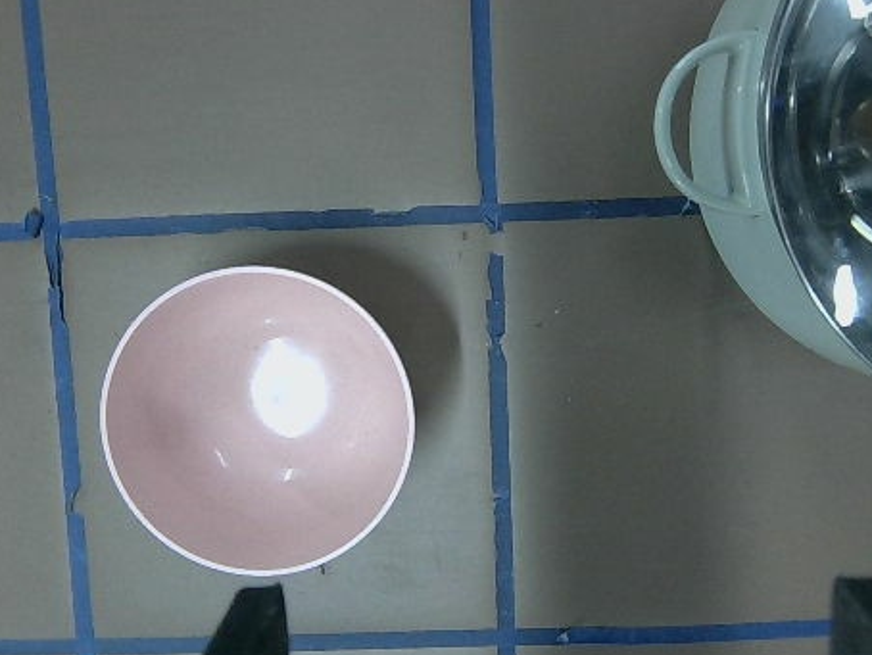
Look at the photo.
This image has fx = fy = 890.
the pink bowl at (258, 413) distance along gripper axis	31.4 cm
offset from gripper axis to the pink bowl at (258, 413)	left 13.6 cm and down 4.6 cm
